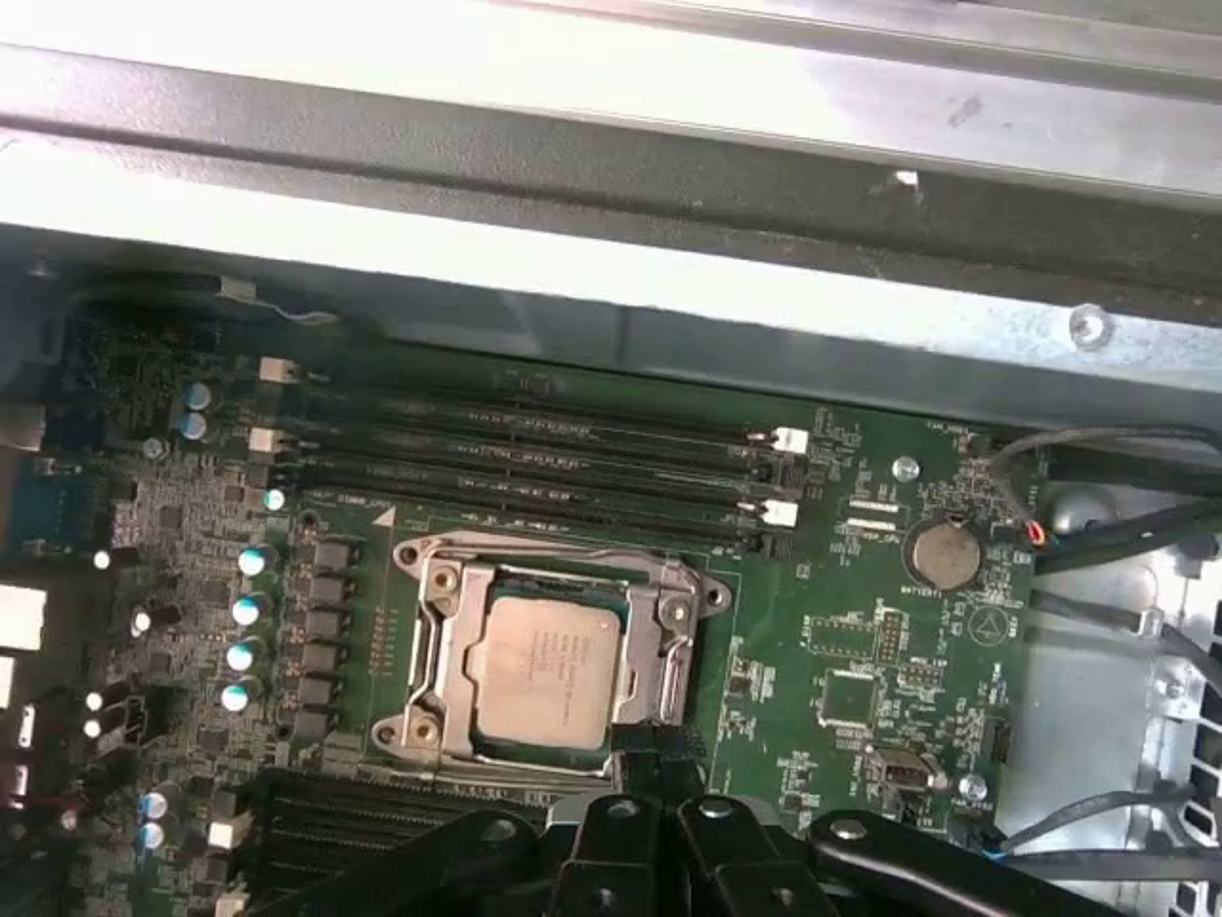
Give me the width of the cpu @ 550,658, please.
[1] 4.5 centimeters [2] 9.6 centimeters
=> 1
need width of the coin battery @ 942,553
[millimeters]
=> 22 millimeters
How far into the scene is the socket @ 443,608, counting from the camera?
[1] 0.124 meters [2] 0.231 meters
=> 2
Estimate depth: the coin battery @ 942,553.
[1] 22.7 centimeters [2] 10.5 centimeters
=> 1
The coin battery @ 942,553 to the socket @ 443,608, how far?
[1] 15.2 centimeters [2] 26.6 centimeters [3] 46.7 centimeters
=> 1
